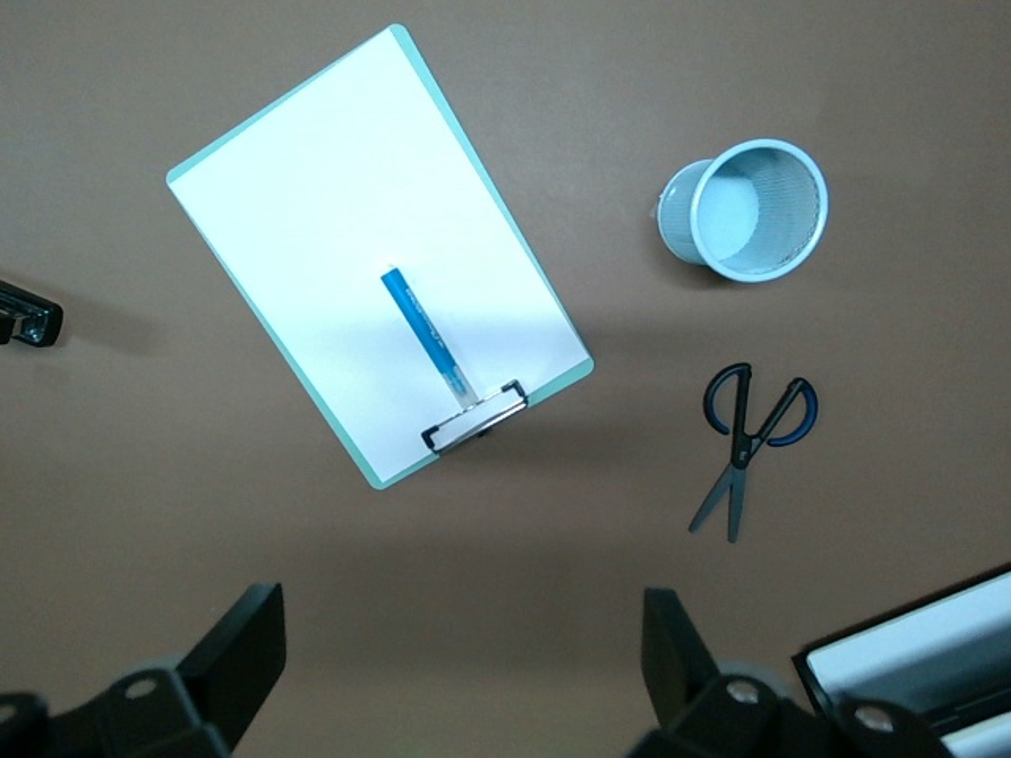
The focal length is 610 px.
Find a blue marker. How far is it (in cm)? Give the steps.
Location: (422, 327)
Opposite edges: (388, 273), (472, 405)
Size in the image = √((472 - 388)² + (405 - 273)²) = 156 px
True size ≈ 12.9 cm
Depth = focal length · true size / size in the image = 610 · 12.9 / 156 = 50.4 cm
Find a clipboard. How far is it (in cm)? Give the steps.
Location: (356, 177)
Opposite edges: (269, 332), (498, 195)
Size in the image = √((498 - 269)² + (332 - 195)²) = 267 px
True size ≈ 21.9 cm
Depth = focal length · true size / size in the image = 610 · 21.9 / 267 = 50.0 cm
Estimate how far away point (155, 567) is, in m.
0.56
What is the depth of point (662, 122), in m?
0.47
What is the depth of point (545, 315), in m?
0.50
